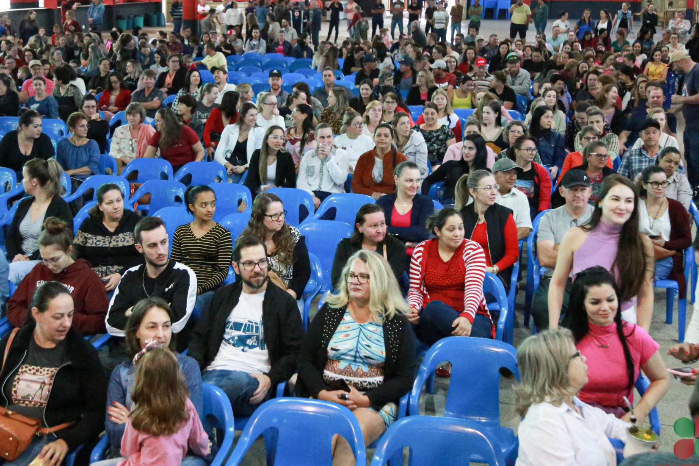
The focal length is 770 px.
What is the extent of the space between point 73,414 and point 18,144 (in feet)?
14.0

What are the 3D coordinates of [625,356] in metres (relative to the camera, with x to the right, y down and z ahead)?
(1.13, 0.51, 3.15)

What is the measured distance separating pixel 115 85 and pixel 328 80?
267 centimetres

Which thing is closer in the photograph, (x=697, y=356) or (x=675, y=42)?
(x=697, y=356)

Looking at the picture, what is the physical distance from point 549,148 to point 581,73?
3559 millimetres

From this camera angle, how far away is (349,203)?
18.5 ft

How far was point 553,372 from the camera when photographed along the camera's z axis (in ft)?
8.83

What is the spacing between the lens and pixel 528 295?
5081mm

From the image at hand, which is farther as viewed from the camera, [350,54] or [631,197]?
[350,54]

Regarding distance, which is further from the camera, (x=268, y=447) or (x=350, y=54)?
(x=350, y=54)

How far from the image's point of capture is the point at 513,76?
10835 millimetres

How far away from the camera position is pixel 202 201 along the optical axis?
448 centimetres

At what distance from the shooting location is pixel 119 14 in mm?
26449

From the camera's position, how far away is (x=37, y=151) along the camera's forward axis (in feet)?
22.3

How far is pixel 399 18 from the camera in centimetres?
2336

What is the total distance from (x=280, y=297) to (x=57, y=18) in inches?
866

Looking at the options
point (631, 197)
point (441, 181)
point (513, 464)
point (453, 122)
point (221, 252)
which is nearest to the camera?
point (513, 464)

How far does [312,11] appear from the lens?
21885 millimetres

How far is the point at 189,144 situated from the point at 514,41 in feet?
29.3

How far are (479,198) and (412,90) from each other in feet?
17.2

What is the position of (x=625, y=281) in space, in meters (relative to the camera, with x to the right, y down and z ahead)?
(1.31, 0.23, 3.68)

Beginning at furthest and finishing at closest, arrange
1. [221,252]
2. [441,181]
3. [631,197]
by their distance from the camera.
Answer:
[441,181]
[221,252]
[631,197]

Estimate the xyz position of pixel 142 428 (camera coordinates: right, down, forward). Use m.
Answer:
(-0.75, 0.71, 2.79)
